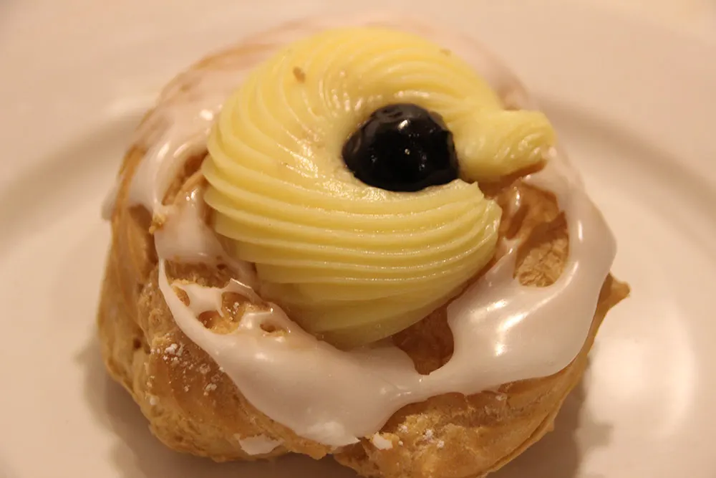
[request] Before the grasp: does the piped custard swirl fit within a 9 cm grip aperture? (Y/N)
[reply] Y
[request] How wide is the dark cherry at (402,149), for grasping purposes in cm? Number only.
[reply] 1.9
